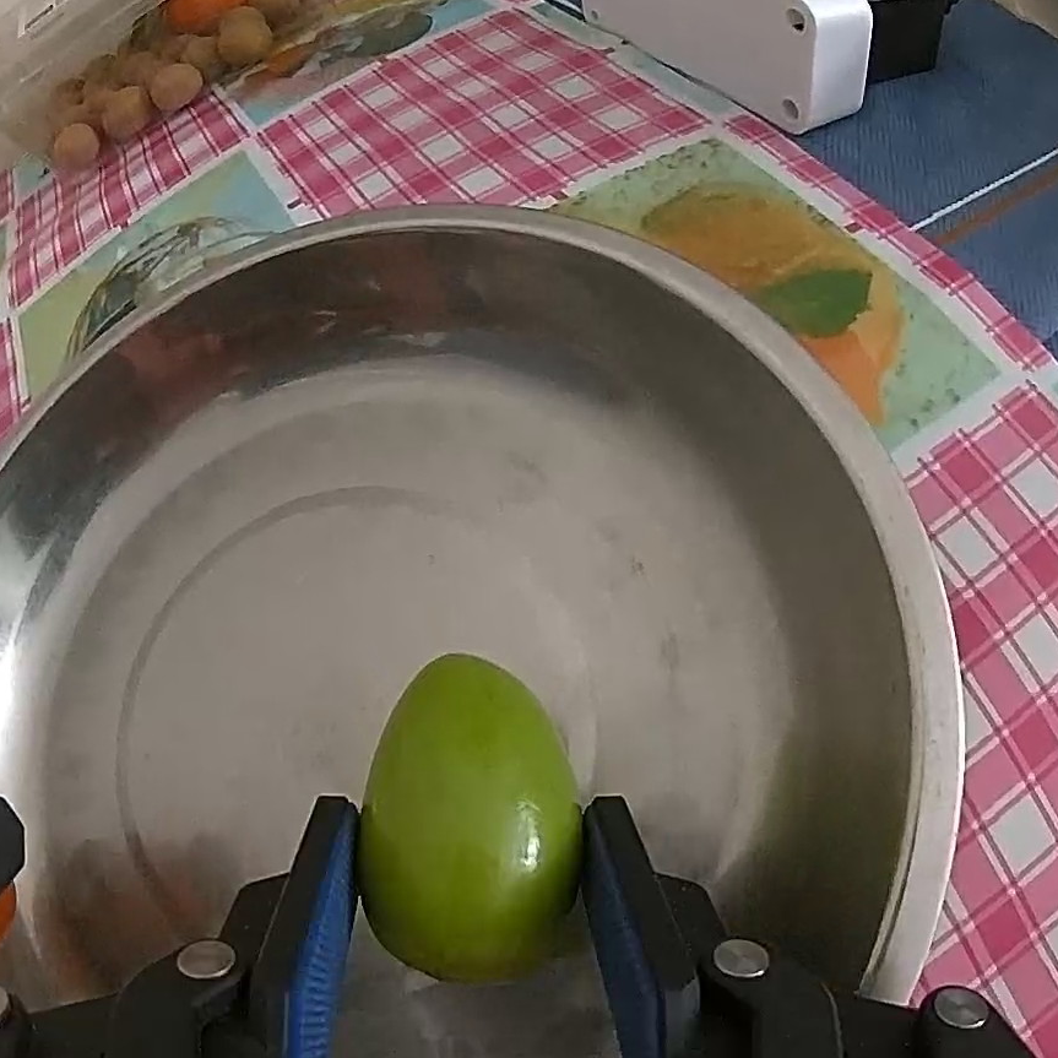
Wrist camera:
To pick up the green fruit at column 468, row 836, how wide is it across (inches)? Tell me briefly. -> roughly 1.3 inches
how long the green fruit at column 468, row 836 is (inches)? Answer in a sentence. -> It's 2.1 inches long.
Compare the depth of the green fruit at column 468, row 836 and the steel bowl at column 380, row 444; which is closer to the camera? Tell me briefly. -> The green fruit, by the look of it.
